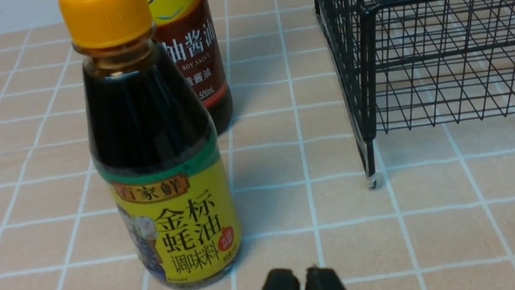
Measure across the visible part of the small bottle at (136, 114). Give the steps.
Physical size ≈ 4.5 cm
Edges: (89, 138), (190, 89)
Size in pixels = √((190 - 89)² + (138 - 89)²) = 112 px
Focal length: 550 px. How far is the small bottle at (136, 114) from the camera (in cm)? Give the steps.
Distance = focal length · physical size / size in pixels = 550 · 4.5 / 112 = 22.1 cm
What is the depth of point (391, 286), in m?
0.271
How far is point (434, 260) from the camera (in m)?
0.280
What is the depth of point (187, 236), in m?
0.253
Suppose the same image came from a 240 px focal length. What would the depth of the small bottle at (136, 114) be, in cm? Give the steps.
Distance = focal length · physical size / size in pixels = 240 · 4.5 / 112 = 9.6 cm
